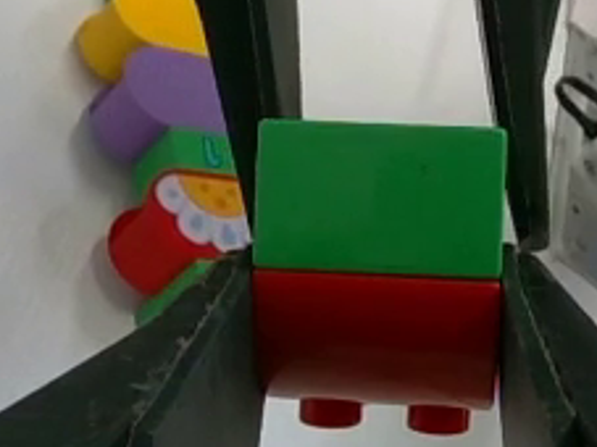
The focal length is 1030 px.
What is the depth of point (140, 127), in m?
0.399
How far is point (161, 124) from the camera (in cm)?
39.7
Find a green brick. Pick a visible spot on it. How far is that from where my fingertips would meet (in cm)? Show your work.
Where the fingertips would meet: pixel (378, 276), depth: about 14.9 cm
Green brick: pixel (353, 198), depth: about 13.2 cm
Forward = object depth - fingertip depth = 13.2 - 14.9 = -1.7 cm
Right of the fingertips: about -0.2 cm
Down from the fingertips: about -1.2 cm
Total distance = sqrt(forward^2 + right^2 + down^2) = sqrt((-1.7)^2 + (-0.2)^2 + (-1.2)^2) = 2.1 cm
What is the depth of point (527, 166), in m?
0.156
